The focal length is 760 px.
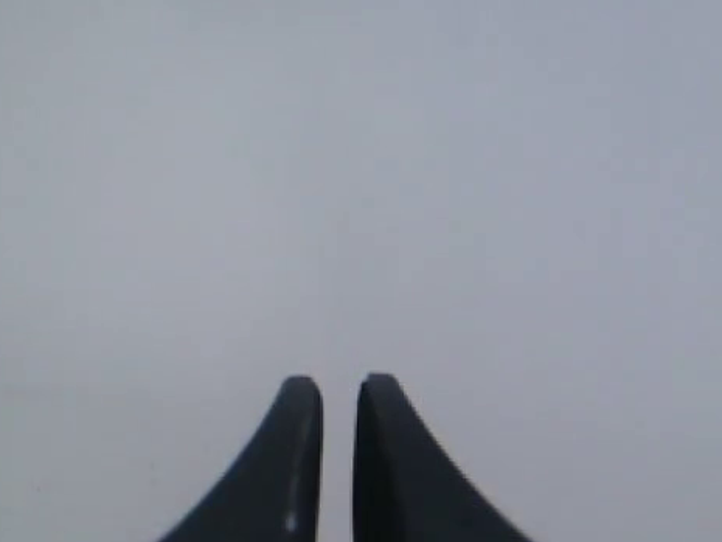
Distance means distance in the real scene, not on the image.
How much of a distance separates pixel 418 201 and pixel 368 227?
1.91 inches

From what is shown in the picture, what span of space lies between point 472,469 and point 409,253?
200 mm

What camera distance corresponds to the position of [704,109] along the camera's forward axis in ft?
2.114

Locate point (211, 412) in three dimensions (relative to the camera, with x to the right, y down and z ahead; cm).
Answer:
(-13.2, 12.4, 68.3)

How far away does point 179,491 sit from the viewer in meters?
0.692

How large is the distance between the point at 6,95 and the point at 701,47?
1.911 feet

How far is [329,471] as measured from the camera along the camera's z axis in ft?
2.266

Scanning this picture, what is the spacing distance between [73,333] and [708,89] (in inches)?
22.83

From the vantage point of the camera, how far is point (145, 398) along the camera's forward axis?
681 mm

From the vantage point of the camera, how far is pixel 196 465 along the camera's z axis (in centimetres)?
68.9

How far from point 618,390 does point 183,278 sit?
0.390m

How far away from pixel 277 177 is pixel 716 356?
1.341 feet

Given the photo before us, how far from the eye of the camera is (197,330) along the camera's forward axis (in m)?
0.672

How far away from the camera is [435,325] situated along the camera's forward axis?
67.2 centimetres

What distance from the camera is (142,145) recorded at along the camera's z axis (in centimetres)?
64.7

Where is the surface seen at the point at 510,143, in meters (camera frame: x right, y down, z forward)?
(0.127, -0.108, 0.648)

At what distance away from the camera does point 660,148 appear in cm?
64.9

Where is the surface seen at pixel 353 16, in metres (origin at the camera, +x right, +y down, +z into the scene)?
(-0.006, -0.212, 0.629)
